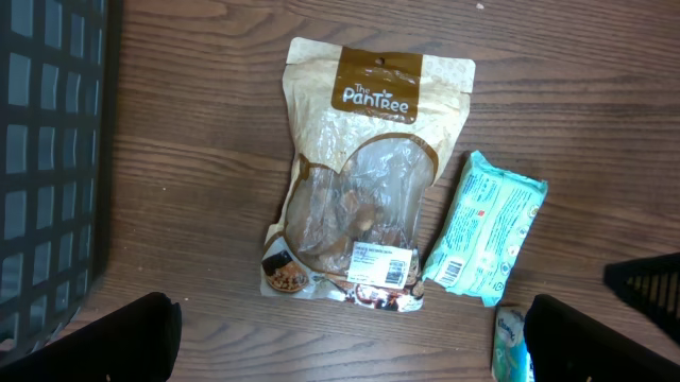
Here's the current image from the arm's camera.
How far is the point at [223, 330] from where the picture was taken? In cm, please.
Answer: approximately 33.0 centimetres
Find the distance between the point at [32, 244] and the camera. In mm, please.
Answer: approximately 202 millimetres
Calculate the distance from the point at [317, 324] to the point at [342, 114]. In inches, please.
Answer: approximately 7.8 inches
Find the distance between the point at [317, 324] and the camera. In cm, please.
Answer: approximately 33.2 centimetres
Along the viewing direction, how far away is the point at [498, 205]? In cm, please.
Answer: approximately 29.4 centimetres
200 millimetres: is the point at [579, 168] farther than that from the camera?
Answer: yes
